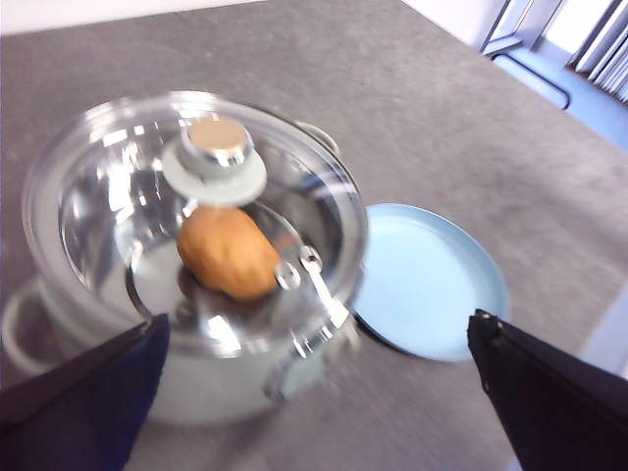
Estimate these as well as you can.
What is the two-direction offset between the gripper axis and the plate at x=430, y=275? Shift 12.7cm right and 15.2cm down.
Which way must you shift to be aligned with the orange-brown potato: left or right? Should be left.
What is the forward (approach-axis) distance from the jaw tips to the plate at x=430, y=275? About 35.4cm.
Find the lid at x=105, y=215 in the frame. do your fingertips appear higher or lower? In the frame, the fingertips appear lower than the lid at x=105, y=215.
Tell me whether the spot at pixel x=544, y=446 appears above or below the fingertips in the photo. The spot at pixel x=544, y=446 appears below the fingertips in the photo.
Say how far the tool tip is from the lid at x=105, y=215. Around 29.0cm to the lid at x=105, y=215.
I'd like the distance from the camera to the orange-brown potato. Estimated at 35.1cm.
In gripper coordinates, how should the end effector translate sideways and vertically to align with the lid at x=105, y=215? It's 17.4cm left and 3.9cm down in the gripper's frame.
